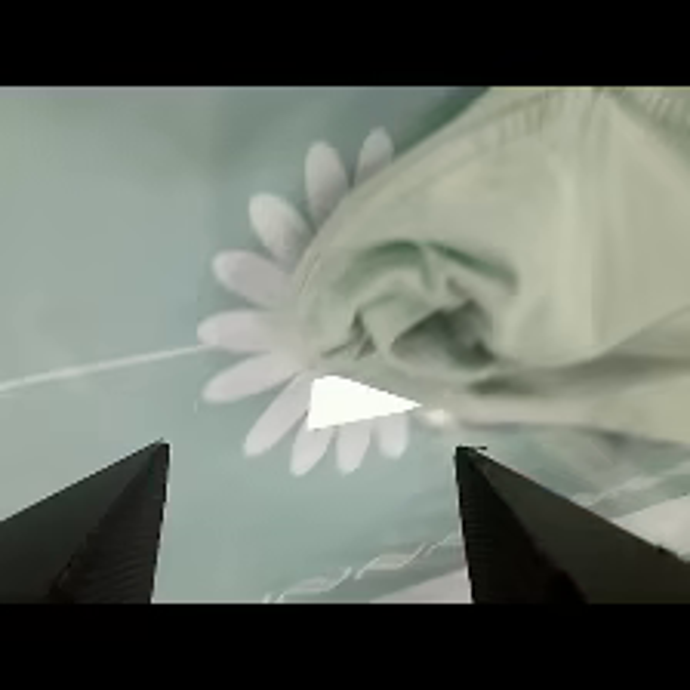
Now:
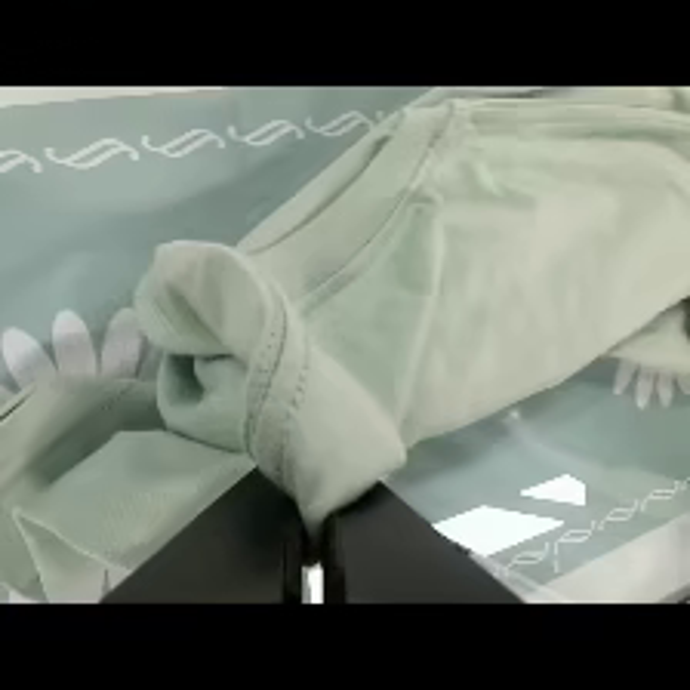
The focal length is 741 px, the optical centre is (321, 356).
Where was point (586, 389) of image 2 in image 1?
out of view
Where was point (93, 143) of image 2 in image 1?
out of view
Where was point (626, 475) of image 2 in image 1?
out of view
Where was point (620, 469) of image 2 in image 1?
out of view
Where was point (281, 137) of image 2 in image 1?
out of view
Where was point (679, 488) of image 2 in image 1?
out of view
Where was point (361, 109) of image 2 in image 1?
out of view
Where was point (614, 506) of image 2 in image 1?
out of view
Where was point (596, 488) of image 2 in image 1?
out of view
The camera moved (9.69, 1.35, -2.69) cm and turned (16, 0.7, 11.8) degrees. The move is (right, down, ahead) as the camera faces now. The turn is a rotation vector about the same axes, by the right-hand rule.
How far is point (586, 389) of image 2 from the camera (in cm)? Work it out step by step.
Match in image 1: out of view, so can't triangulate
Estimated depth ≈ 39.3 cm
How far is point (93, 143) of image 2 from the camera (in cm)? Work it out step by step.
Match in image 1: out of view, so can't triangulate
Estimated depth ≈ 26.4 cm
